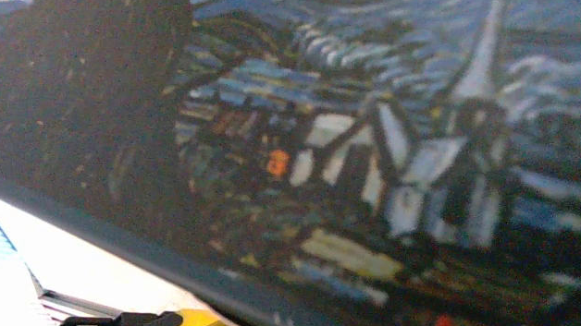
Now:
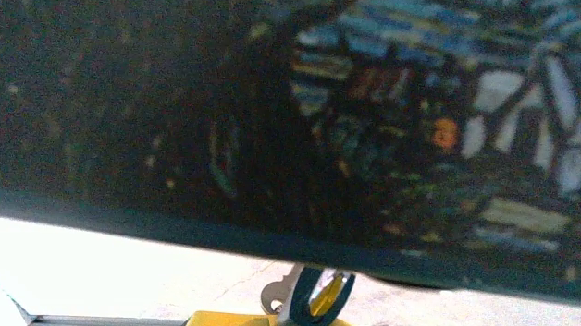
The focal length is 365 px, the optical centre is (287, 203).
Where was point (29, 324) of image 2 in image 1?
[40, 296]
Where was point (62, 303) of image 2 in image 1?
[80, 286]
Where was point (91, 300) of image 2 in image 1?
[111, 291]
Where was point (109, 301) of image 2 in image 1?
[131, 296]
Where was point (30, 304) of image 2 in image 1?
[46, 279]
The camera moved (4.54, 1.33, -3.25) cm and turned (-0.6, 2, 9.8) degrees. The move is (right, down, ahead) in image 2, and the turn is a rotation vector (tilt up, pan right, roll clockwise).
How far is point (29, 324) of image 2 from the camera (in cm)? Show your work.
In image 1: (40, 296)
Lens distortion: small
With the camera's turn undone = (40, 296) rotated by (0.6, -2, -9.8) degrees = (42, 337)
Shift in x = 42 - 29 = 13 px
Pixels from centre = 42 - 287 = -245 px
Depth = (focal length * move right - pixels from centre * move ahead) / shift = (365 * 4.54 - (-245) * (-3.25)) / 13 = (1657.1 - 796.25) / 13 = 860.85 / 13 = 66.2 cm
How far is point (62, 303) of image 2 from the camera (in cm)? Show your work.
In image 1: (80, 286)
Lens distortion: small
With the camera's turn undone = (80, 286) rotated by (0.6, -2, -9.8) degrees = (81, 319)
Shift in x = 81 - 62 = 19 px
Pixels from centre = 81 - 287 = -206 px
Depth = (focal length * move right - pixels from centre * move ahead) / shift = (365 * 4.54 - (-206) * (-3.25)) / 19 = (1657.1 - 669.5) / 19 = 987.6 / 19 = 52.0 cm
